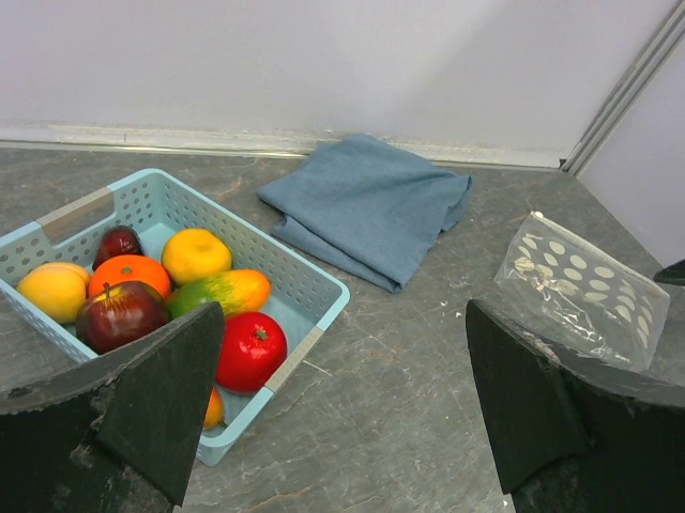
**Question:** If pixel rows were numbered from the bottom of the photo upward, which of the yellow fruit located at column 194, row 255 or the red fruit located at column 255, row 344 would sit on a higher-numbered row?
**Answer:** The yellow fruit

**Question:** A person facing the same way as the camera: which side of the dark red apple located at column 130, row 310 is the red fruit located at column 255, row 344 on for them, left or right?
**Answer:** Right

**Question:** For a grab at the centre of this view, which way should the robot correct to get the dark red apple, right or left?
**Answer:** Left

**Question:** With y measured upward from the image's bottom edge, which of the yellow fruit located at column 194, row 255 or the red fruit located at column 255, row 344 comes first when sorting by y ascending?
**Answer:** The red fruit

